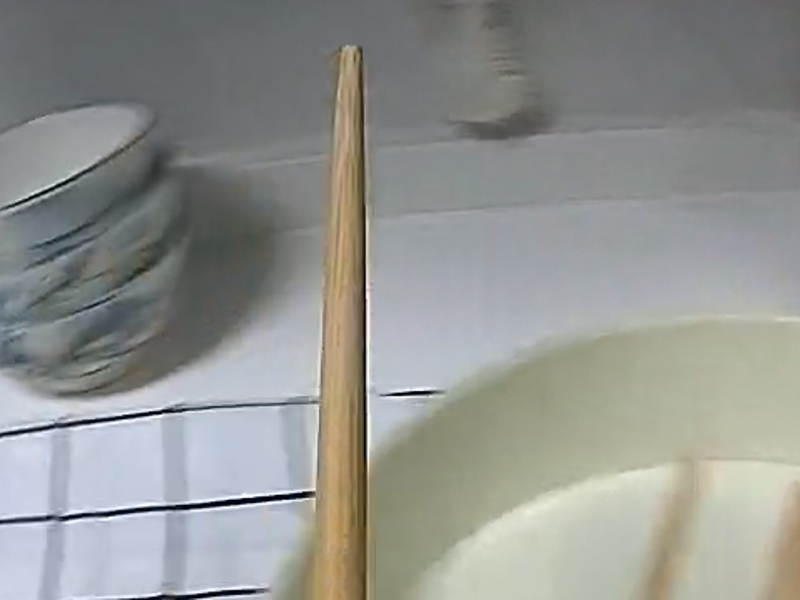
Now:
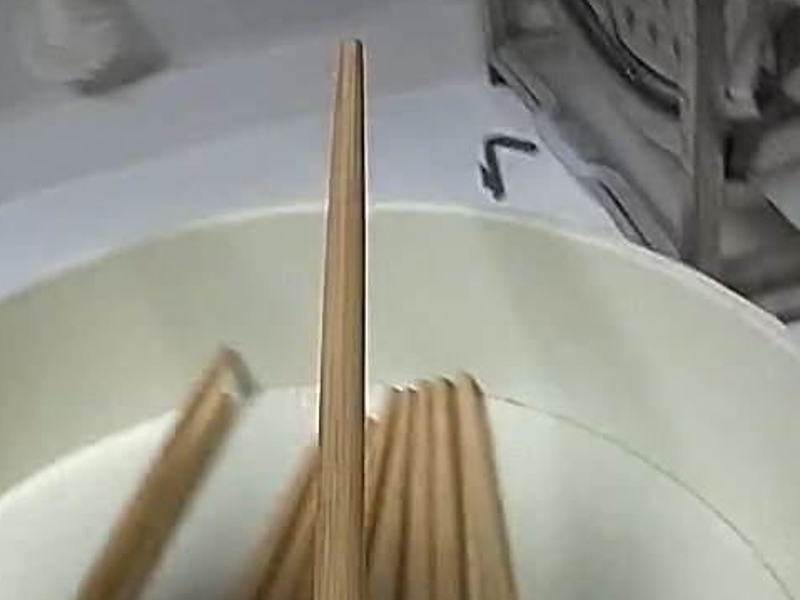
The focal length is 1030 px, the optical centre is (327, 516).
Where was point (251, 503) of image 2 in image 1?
[740, 558]
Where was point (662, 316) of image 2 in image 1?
out of view
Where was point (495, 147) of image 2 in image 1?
out of view
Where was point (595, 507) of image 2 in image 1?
out of view
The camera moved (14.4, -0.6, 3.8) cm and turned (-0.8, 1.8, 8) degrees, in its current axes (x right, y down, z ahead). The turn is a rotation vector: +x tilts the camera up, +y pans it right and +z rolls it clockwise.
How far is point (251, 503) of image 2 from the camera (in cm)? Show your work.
Same point in image 1: (740, 558)
Lens distortion: too large to triangulate
Depth ≈ 27.8 cm
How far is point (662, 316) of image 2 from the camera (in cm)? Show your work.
Same point in image 1: out of view, so can't triangulate
Depth ≈ 23.1 cm
